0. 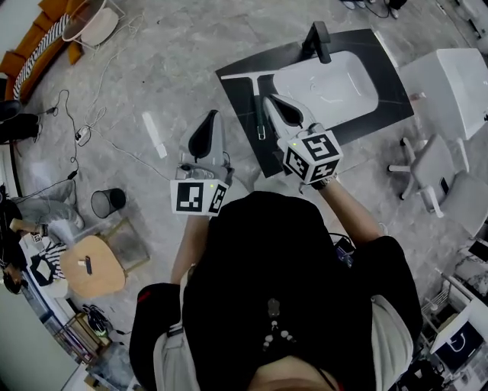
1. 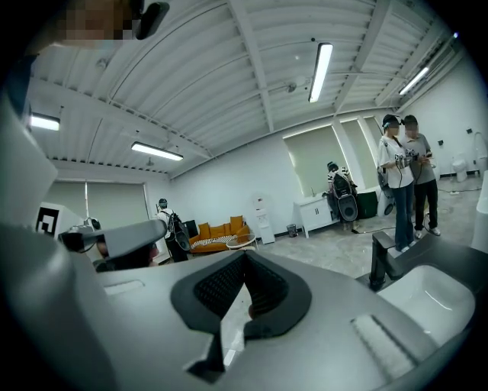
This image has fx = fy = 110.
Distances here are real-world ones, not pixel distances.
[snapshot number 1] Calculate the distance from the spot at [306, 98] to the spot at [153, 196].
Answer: 4.76 metres
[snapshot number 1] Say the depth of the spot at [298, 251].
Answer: 1.82 metres
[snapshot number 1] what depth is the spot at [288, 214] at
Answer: 2.73 metres
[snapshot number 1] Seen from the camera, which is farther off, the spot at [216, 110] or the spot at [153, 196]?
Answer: the spot at [153, 196]
